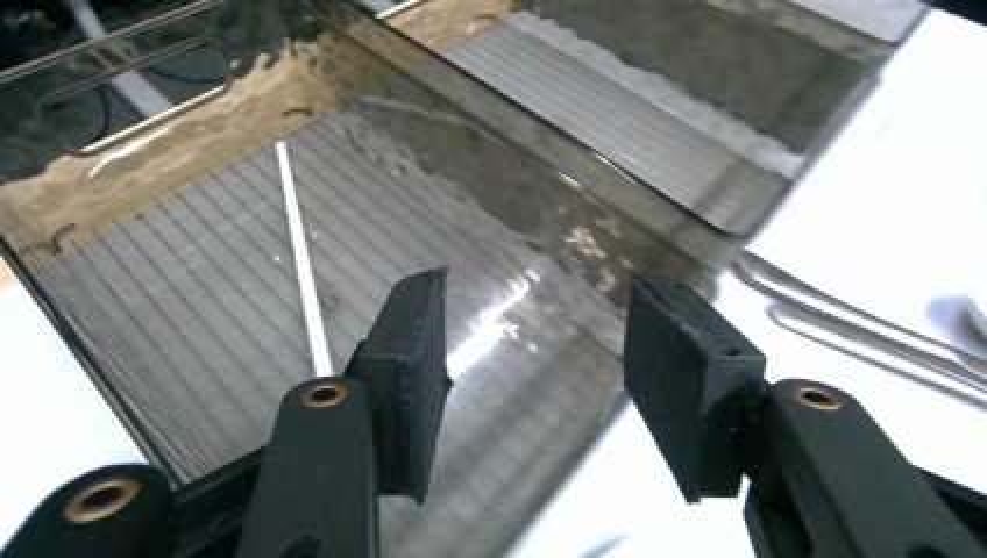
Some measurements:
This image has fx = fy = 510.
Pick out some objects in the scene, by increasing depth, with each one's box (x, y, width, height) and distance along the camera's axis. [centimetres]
white stick: [63, 0, 109, 119], 24.2 cm
white stick: [277, 142, 56, 235], 24.3 cm
metal tongs: [733, 253, 254, 154], 25.4 cm
clear plastic tray: [382, 0, 547, 237], 34.5 cm

